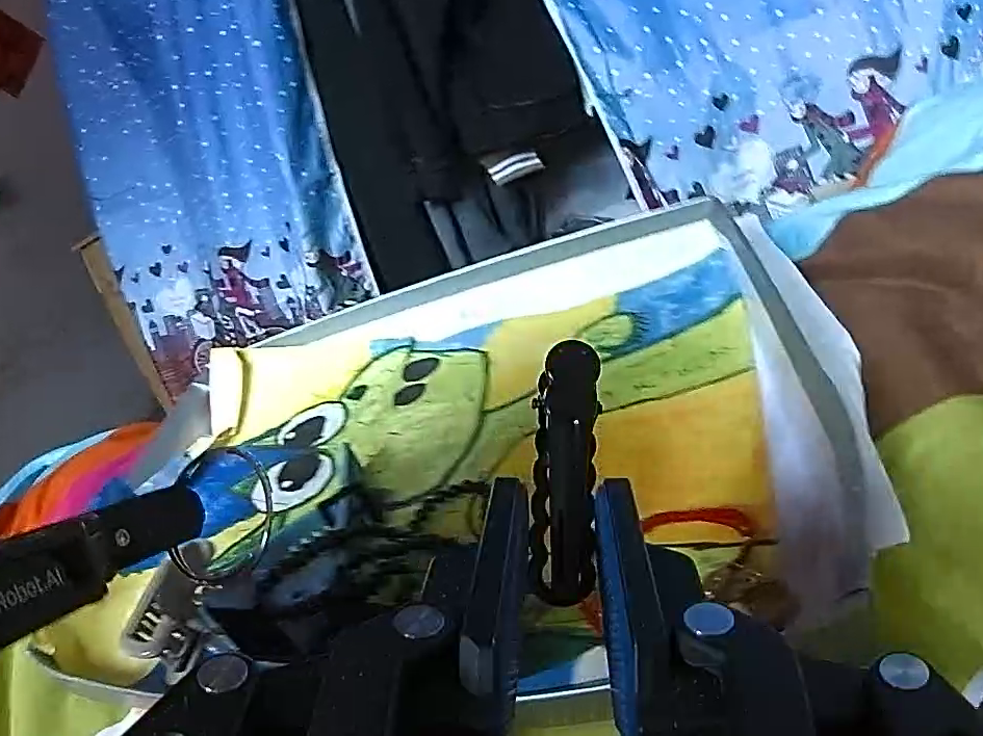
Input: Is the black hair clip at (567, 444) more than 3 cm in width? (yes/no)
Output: No
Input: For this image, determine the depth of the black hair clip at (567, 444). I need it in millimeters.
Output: 119 mm
